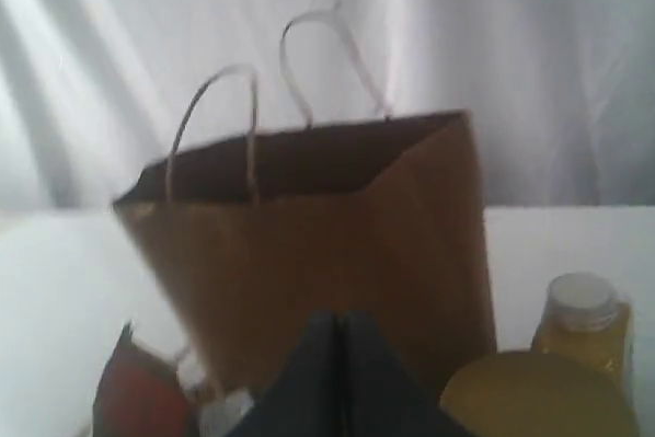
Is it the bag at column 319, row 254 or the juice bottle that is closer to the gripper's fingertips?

The bag

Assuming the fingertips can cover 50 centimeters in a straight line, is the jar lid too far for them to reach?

Nope

